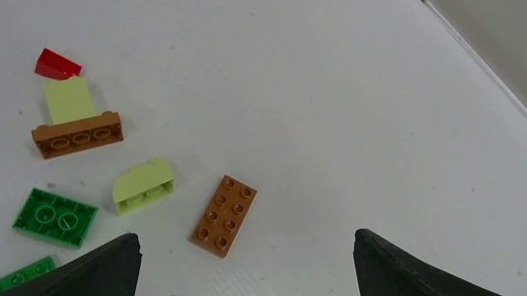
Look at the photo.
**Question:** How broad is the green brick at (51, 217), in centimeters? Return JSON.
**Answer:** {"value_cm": 3.3}

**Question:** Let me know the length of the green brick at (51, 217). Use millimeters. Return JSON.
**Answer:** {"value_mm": 46}

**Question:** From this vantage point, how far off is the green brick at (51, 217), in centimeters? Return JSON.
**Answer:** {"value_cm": 28.4}

